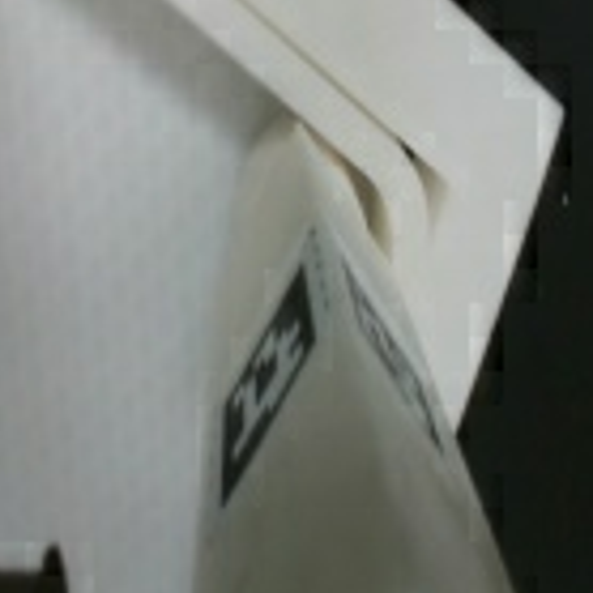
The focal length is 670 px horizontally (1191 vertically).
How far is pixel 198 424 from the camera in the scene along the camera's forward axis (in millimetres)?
192

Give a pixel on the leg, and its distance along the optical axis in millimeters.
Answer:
[334, 497], 75 millimeters

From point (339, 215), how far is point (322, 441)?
1.33 inches

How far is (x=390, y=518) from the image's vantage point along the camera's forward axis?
6.7 cm

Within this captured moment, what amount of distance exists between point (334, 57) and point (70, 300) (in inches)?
3.26

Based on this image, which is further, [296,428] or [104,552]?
[104,552]

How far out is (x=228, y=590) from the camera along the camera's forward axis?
87 millimetres

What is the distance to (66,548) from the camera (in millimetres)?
196

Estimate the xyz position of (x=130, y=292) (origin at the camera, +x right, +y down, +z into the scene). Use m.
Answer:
(-0.045, -0.001, 0.184)

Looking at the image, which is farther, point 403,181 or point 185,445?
point 185,445

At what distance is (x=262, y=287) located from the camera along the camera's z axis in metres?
0.11

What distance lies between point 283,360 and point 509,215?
81 millimetres

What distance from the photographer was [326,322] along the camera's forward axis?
0.10m

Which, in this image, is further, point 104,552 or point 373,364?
point 104,552

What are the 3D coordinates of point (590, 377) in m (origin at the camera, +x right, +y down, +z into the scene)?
(0.089, 0.014, 0.203)

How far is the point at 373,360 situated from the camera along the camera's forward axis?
0.09m

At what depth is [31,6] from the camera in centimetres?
16.8

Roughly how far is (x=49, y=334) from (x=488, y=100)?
0.12m
